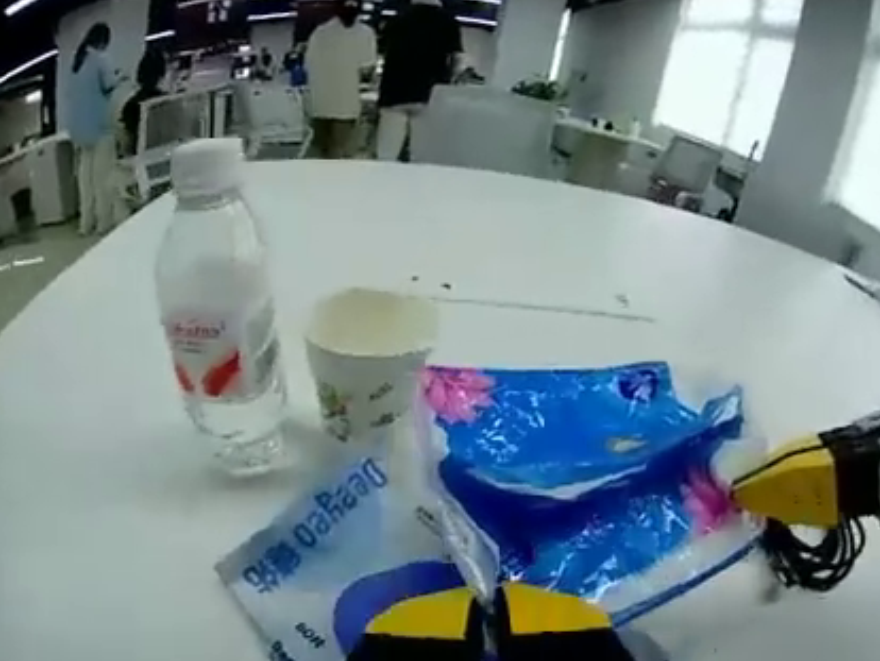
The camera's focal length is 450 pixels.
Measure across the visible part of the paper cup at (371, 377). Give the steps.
Physical span: about 7.9 cm
Endpoints: (371, 292), (371, 434)
Span in the image = 434 - 292 = 142 px
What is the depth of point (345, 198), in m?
0.622
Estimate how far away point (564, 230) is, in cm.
64.7
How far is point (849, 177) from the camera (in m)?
1.742
